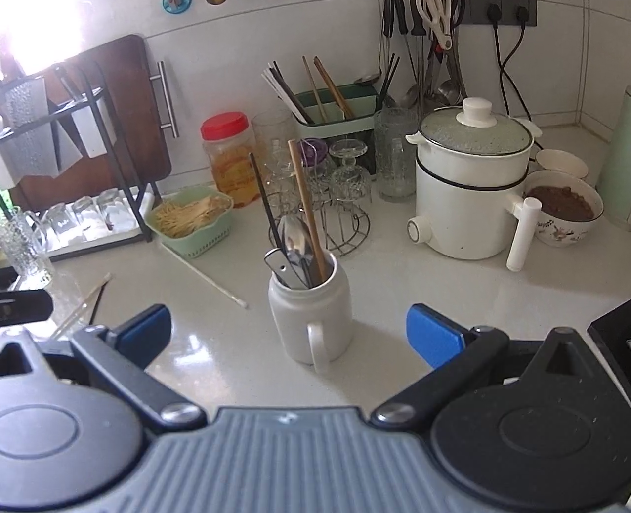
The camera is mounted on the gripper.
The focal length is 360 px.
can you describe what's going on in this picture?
a black and grey gripper with blue pads is held open over a pale kitchen counter. a white mug full of utensils stands in the middle, with a lidded white pot, glasses, a green basket and a dish rack around it. more utensils hang against the tiled wall at the back.
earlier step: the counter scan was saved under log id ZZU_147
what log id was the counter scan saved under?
log id ZZU_147
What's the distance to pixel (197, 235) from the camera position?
551 mm
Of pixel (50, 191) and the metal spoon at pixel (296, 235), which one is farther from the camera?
pixel (50, 191)
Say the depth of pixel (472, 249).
493 mm
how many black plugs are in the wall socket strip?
two plugs
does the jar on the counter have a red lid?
yes, the jar's lid is red.
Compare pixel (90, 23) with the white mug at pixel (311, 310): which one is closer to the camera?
the white mug at pixel (311, 310)
